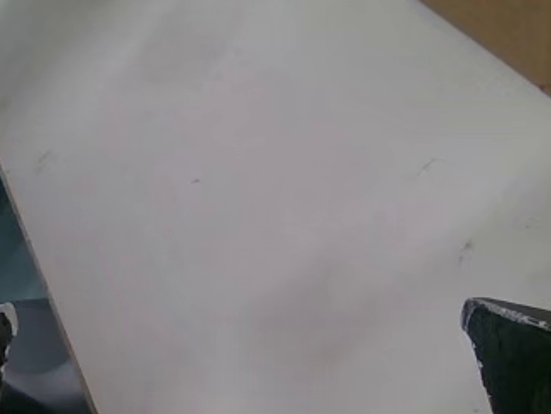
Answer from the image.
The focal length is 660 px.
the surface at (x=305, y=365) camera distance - 0.19 metres.
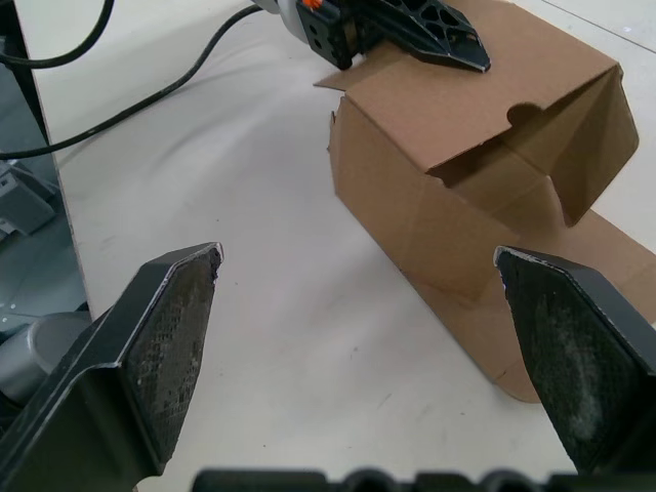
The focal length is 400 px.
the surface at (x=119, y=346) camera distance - 0.06 metres.
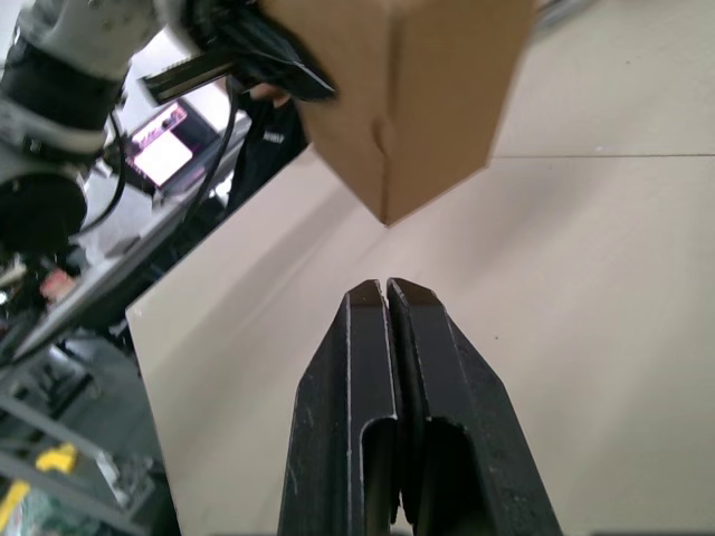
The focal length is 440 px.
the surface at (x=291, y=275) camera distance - 0.44 metres.
